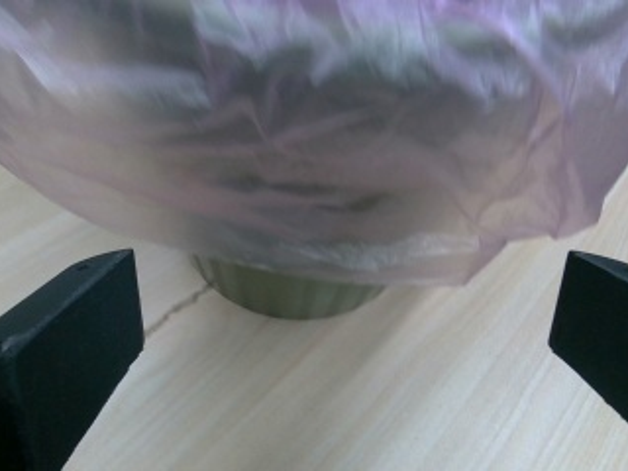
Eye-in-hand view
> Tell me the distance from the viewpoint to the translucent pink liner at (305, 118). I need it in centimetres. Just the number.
10.7
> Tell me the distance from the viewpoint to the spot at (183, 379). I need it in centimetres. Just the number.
23.7
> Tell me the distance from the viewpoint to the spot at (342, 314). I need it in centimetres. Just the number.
26.9
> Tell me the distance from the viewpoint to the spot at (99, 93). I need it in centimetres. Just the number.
10.3
